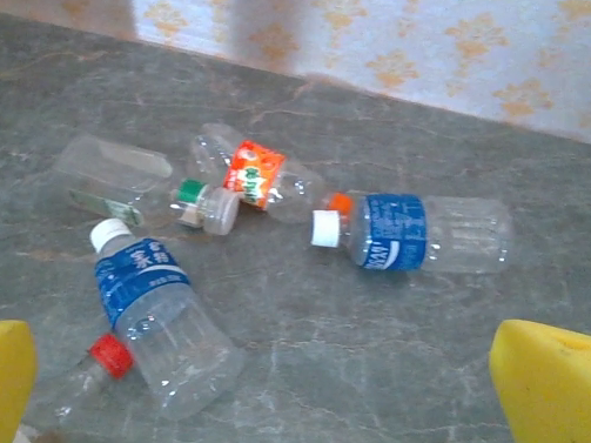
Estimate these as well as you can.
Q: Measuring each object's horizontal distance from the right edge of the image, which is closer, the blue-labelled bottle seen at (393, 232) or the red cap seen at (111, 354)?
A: the blue-labelled bottle
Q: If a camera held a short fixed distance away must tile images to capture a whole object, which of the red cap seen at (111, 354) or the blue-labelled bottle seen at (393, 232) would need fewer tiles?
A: the red cap
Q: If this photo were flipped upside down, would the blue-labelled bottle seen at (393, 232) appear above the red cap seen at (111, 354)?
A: no
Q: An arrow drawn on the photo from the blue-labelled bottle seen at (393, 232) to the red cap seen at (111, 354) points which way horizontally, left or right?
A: left
